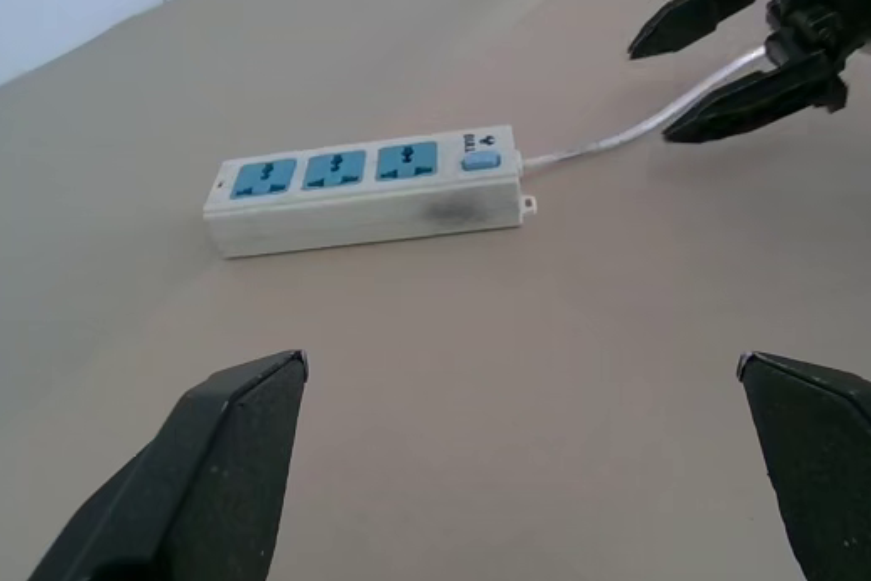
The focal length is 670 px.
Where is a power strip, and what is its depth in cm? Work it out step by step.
Pixel: (361, 190)
Endpoints: (204, 211), (521, 174)
Apparent span = √((521 − 204)² + (211 − 174)²) = 319 px
Actual span ≈ 17.2 cm
Depth = focal length × actual span ÷ apparent span = 670 × 17.2 ÷ 319 = 36.1 cm
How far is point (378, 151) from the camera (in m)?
0.377
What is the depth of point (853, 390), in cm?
7.7
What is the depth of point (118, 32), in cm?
66.3
